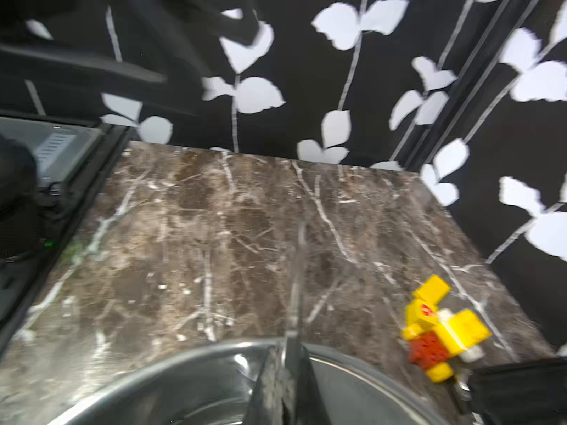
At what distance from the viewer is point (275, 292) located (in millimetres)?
334

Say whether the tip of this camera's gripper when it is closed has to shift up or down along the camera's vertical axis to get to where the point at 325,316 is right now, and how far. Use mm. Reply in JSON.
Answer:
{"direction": "down", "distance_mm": 81}

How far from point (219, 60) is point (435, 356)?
22.62 inches

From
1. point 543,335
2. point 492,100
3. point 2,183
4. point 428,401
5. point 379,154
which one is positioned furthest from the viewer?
point 379,154

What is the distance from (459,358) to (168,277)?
0.40 metres

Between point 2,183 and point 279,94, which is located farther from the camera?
point 279,94

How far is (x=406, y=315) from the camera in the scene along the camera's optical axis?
0.35 metres

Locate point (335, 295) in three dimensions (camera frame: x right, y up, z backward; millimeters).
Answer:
(77, -115, -349)

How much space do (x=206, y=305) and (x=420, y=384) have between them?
282 mm

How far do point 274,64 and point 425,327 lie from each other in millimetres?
505

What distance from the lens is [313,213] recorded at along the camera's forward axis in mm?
462

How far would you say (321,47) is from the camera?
482mm

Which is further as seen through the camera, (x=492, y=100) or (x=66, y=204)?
(x=492, y=100)

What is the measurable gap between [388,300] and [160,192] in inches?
16.29

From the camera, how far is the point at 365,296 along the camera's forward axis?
35.8 centimetres

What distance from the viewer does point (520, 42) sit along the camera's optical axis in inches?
18.18

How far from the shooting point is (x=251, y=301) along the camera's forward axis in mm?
319

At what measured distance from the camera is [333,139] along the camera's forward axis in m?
0.62

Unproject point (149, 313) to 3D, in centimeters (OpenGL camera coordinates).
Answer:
(-16.2, -11.4, -28.4)

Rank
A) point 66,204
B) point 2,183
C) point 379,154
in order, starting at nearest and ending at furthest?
point 2,183
point 66,204
point 379,154

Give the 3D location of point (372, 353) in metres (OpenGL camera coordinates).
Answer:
(0.115, -0.170, -0.303)

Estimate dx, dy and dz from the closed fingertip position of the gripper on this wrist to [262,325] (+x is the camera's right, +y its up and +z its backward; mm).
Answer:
(-28, -82, -206)

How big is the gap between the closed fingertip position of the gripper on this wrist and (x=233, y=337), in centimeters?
21.8

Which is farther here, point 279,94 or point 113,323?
point 279,94

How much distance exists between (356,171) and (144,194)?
468 millimetres

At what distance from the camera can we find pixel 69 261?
307mm

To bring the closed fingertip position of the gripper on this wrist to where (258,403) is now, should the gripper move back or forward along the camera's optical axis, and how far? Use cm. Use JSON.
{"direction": "back", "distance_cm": 3.1}
